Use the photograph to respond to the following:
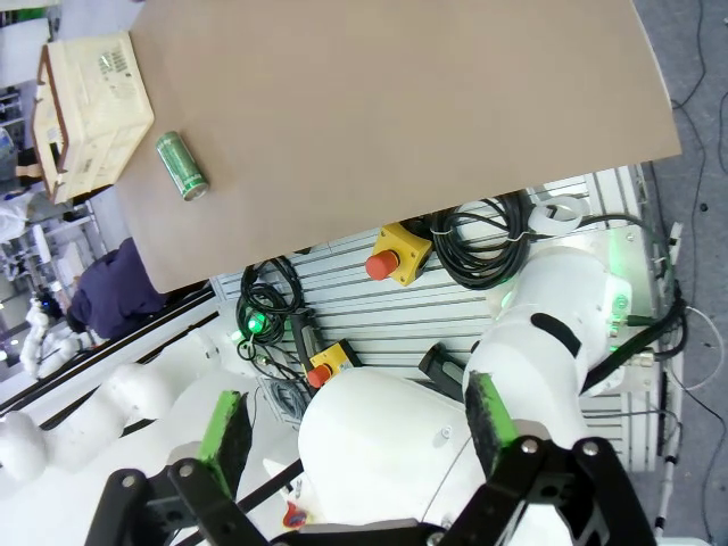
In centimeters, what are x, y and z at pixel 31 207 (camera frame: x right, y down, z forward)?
(-352.1, -77.1, 330.0)

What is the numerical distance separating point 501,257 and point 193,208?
23.22 inches

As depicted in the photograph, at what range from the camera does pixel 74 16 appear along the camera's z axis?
2.906 feet

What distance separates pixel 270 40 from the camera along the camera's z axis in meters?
0.488

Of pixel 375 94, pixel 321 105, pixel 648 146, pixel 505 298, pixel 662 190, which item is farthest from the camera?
pixel 662 190

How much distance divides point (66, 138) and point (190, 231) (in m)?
0.338

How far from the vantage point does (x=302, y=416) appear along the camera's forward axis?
106.5 cm

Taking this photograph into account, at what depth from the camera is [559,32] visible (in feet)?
0.955

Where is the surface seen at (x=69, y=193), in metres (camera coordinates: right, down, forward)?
(-0.779, -0.229, 0.881)

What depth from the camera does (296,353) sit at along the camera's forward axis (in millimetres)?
957

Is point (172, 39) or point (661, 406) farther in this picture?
point (172, 39)

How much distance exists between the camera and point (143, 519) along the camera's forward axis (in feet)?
0.271

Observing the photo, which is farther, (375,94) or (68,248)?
(68,248)

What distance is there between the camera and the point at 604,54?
0.275 metres

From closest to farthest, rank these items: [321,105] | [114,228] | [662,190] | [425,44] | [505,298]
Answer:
[425,44] < [321,105] < [505,298] < [662,190] < [114,228]

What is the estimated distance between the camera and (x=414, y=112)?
41.5 centimetres

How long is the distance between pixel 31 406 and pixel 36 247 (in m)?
3.864

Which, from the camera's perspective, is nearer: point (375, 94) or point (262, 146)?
point (375, 94)

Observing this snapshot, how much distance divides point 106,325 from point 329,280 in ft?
8.006

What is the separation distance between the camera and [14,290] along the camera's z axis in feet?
13.129

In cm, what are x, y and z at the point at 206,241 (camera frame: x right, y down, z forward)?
(-31.8, -7.8, 78.8)

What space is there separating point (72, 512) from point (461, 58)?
5.472 feet

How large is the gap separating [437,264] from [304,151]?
26.4 cm
